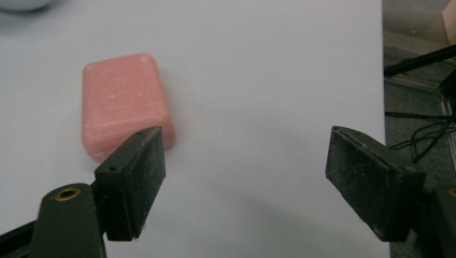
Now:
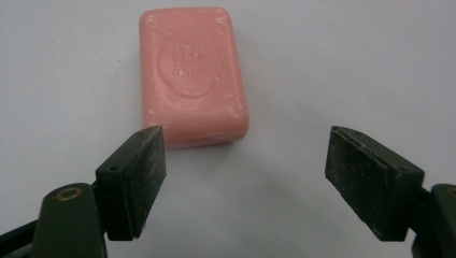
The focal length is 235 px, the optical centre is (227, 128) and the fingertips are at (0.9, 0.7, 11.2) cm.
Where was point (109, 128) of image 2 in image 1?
[60, 158]
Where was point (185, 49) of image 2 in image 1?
[116, 81]
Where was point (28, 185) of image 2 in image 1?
out of view
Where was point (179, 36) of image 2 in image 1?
[111, 74]
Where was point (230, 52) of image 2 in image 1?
[152, 77]
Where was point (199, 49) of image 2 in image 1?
[127, 79]
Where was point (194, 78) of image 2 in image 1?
[122, 98]
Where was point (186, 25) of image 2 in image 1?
[117, 66]
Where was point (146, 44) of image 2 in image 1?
[86, 84]
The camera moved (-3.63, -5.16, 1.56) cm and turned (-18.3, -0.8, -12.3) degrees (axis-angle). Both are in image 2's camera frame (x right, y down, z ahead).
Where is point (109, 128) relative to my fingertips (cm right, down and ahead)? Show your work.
Match in image 1: (60, 158)
Lens distortion: small
Without the rotation = (60, 158) rotated by (18.3, 0.8, 12.3) degrees = (65, 46)
Shift in y = 46 - 128 = -82 px
Pixels from centre = 46 - 128 = -82 px
Depth = (focal length * move down - pixels from centre * move ahead) / shift = (235 * (-5.16) - (-82) * 1.56) / (-82) = (-1212.6 - (-127.92)) / (-82) = -1084.68 / (-82) = 13.2 cm
Right of the camera = (x - centre x) * depth / focal length = (109 - 227) * 13.2 / 235 = -6.6 cm
Down from the camera = (y - centre y) * depth / focal length = (128 - 128) * 13.2 / 235 = 0.0 cm
Offset = (right, down, depth) - fingertips = (-6.6, 0.0, 13.2) - (0.9, 0.7, 11.2) = (-7.5, -0.7, 2.0) cm
If I closed now, would that point be between the fingertips? no
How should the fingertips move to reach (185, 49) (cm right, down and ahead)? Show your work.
Match in image 1: (116, 81)
Lens distortion: small
Without the rotation = (116, 81) rotated by (18.3, 0.8, 12.3) degrees = (127, -31)
Shift in y = -31 - 49 = -80 px
Pixels from centre = -31 - 128 = -159 px
Depth = (focal length * move down - pixels from centre * move ahead) / shift = (235 * (-5.16) - (-159) * 1.56) / (-80) = (-1212.6 - (-248.04)) / (-80) = -964.56 / (-80) = 12.1 cm
Right of the camera = (x - centre x) * depth / focal length = (185 - 227) * 12.1 / 235 = -2.2 cm
Down from the camera = (y - centre y) * depth / focal length = (49 - 128) * 12.1 / 235 = -4.1 cm
Offset = (right, down, depth) - fingertips = (-2.2, -4.1, 12.1) - (0.9, 0.7, 11.2) = (-3.1, -4.8, 0.9) cm
If I closed now, would that point be between the fingertips? no
